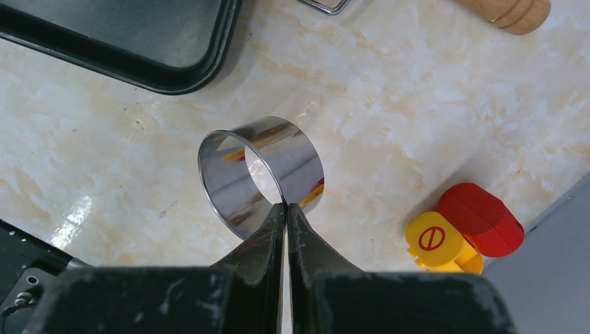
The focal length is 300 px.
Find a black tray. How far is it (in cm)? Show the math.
Pixel: (152, 42)
Edge pixels: (30, 47), (227, 47)
Span in pixels = 227 − 30 = 197 px
Physical span ≈ 12.9 cm
Distance from the camera = focal length × physical span / span in pixels = 300 × 12.9 / 197 = 19.6 cm
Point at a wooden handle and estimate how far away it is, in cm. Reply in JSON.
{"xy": [517, 15], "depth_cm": 20.0}
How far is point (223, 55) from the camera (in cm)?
20.1
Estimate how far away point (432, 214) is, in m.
0.268
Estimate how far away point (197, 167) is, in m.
0.247
